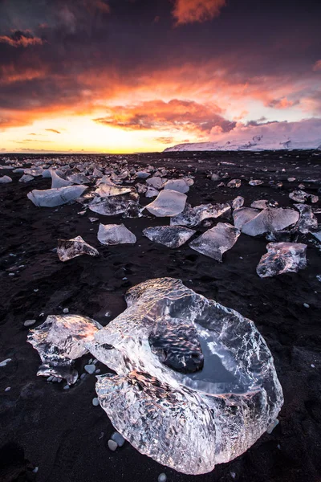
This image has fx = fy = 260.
how long is the small ice fragment at column 55, row 195
Give it in meters. Round it. Use a full sentence.
End to end, the small ice fragment at column 55, row 195 spans about 0.8 metres.
Say the depth of the small ice fragment at column 55, row 195. Give it in meters. Round it. Use a full sentence.
Looking through the camera, the small ice fragment at column 55, row 195 is about 3.5 metres away.
